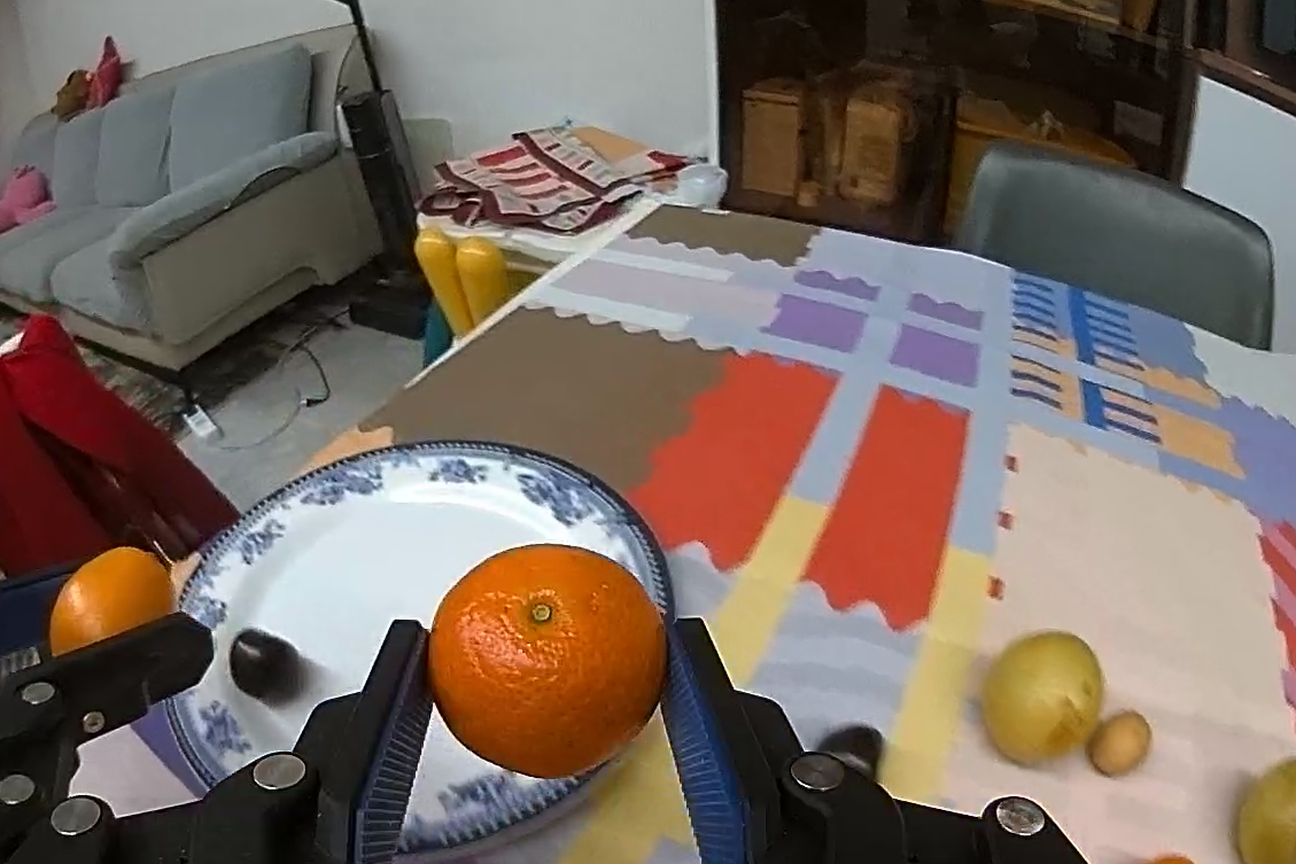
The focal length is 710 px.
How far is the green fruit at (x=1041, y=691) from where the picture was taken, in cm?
around 18.5 centimeters
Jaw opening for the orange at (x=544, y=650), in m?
around 0.037 meters
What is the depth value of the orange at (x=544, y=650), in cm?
around 10.2 centimeters
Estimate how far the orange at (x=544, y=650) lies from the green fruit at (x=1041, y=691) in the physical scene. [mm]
around 193 millimeters
